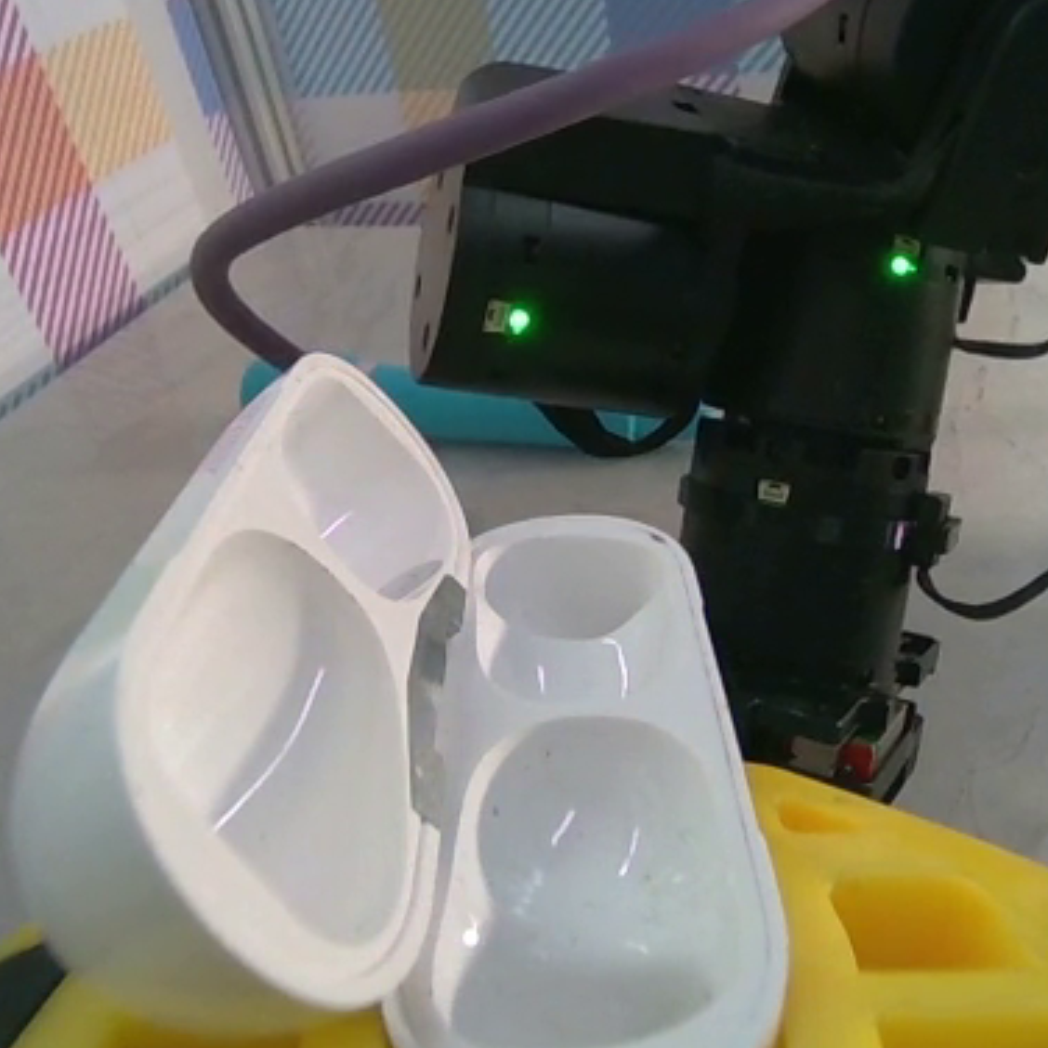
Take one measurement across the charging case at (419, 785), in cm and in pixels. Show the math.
Physical span ≈ 4.3 cm
Edges: (99, 612), (783, 981)
Span in the image = √((783 - 99)² + (981 - 612)²) = 777 px
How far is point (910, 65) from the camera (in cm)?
20.2
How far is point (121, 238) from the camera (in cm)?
75.6
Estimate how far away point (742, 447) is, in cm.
25.2
